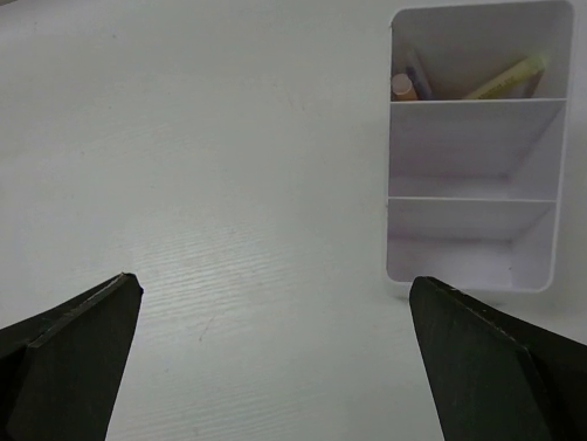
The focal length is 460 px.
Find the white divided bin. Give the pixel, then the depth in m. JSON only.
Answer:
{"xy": [475, 275], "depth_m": 0.338}

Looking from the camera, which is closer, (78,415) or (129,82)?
(78,415)

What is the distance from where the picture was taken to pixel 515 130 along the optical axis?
0.28m

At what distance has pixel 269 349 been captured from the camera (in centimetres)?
34.9

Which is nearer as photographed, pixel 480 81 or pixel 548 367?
pixel 548 367

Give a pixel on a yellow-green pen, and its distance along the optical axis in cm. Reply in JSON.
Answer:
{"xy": [506, 77], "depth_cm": 29.2}

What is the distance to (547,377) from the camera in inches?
2.96

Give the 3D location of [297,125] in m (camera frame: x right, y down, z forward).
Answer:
(0.003, -0.082, 0.398)

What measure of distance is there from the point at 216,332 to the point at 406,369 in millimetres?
144

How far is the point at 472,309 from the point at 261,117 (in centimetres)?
32.4

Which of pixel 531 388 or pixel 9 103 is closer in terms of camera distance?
pixel 531 388

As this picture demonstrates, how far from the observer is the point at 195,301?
369 millimetres

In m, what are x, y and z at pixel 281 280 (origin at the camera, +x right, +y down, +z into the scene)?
(-0.010, 0.047, 0.363)

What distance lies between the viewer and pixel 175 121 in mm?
421

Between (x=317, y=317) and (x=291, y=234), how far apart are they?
0.07 meters

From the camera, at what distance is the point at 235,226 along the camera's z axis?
0.38 meters

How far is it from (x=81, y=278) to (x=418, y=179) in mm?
294

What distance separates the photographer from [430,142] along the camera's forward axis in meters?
0.30

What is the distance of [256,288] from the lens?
0.36 m

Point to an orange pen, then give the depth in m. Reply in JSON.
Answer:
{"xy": [405, 85], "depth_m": 0.265}
